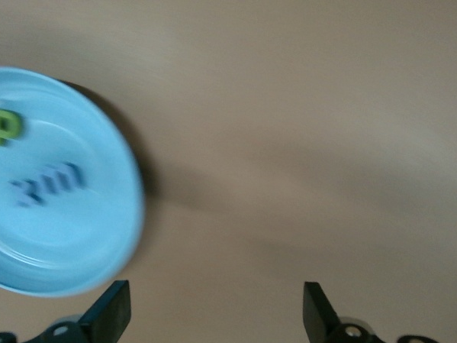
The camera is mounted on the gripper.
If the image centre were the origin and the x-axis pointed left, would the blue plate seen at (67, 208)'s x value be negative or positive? positive
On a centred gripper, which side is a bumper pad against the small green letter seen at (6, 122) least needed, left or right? right
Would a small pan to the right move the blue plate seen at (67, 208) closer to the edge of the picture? yes
